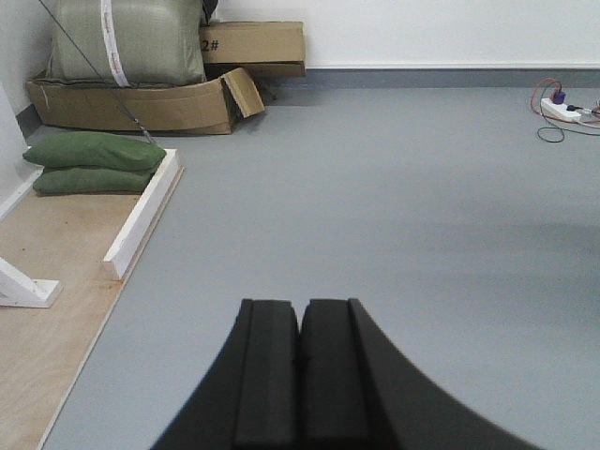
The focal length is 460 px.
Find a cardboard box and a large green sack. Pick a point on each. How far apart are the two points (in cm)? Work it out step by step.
Cardboard box: at (267, 49), depth ≈ 219.9 cm
Large green sack: at (159, 51), depth ≈ 193.5 cm
Difference across the image ≈ 44.0 cm
Depth difference = 219.9 - 193.5 = 26.4 cm
Straight-line distance = sqrt(difference across the image^2 + depth difference^2) = sqrt(44.0^2 + 26.4^2) = 51.3 cm
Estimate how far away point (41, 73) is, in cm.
220.2
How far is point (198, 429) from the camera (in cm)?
8.4
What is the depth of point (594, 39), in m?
2.381
